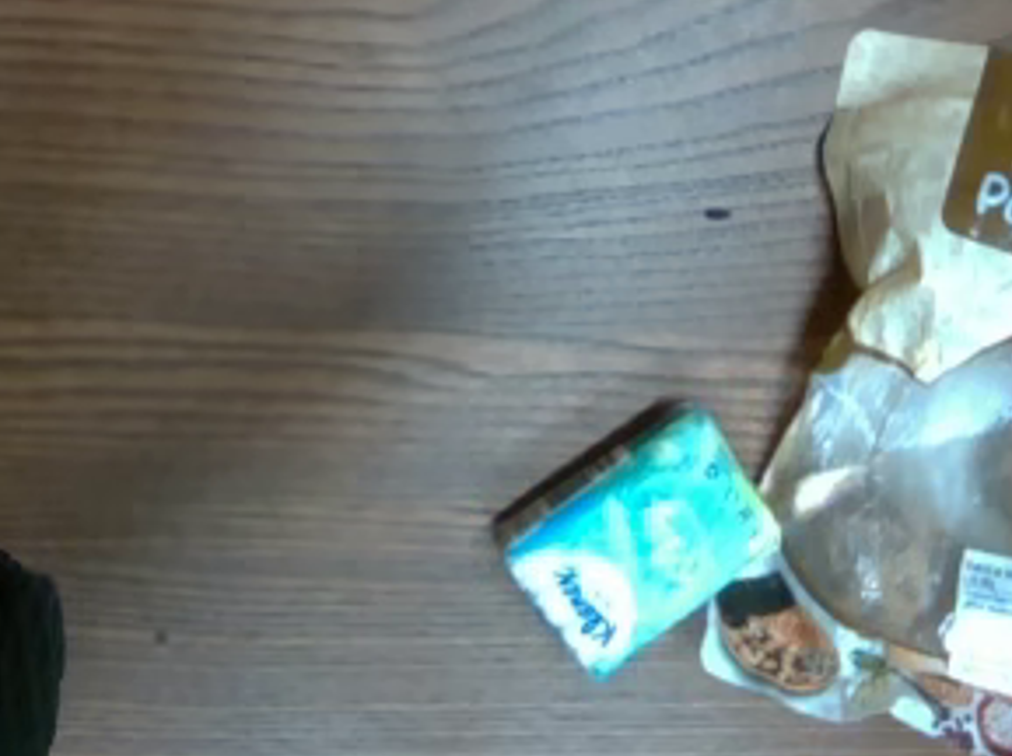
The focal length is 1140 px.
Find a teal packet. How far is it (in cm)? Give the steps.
Pixel: (646, 523)
Edge pixels: (536, 608), (733, 462)
Span in pixels = √((733 - 536)² + (608 - 462)²) = 245 px
Actual span ≈ 7.3 cm
Depth = focal length × actual span / span in pixels = 1140 × 7.3 / 245 = 34.0 cm
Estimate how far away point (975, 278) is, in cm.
33.5
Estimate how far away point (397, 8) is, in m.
0.350
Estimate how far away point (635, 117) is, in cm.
36.5
